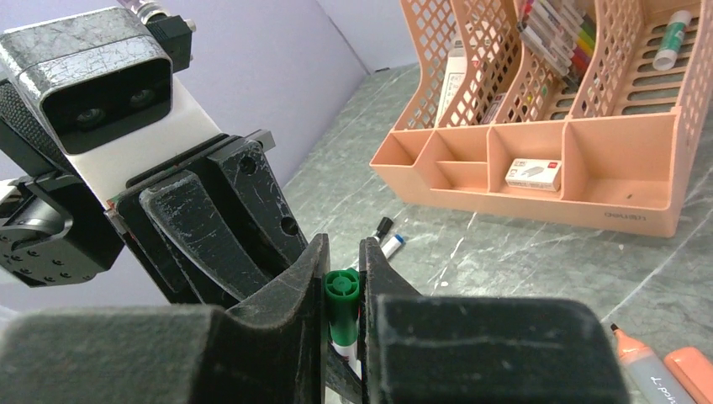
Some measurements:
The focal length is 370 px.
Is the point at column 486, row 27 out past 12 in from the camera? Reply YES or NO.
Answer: YES
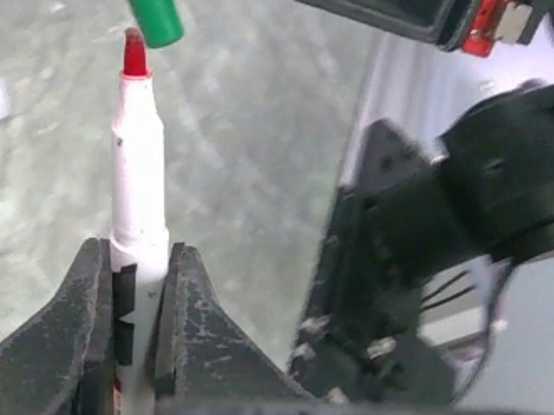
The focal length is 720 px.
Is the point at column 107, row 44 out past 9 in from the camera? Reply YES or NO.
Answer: YES
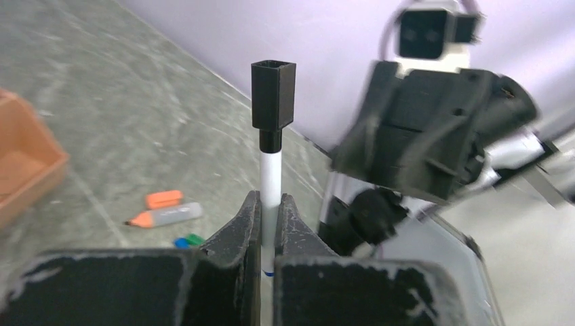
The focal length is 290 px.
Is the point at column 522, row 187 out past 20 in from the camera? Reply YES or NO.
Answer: YES
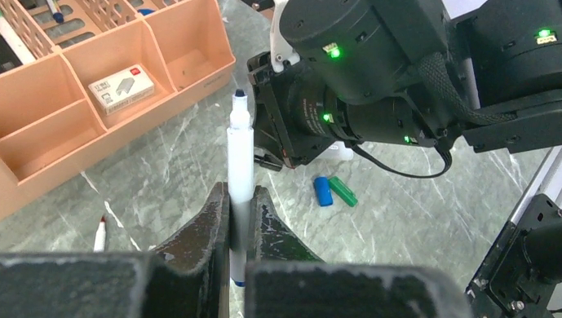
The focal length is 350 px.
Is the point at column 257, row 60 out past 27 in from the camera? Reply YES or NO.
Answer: NO
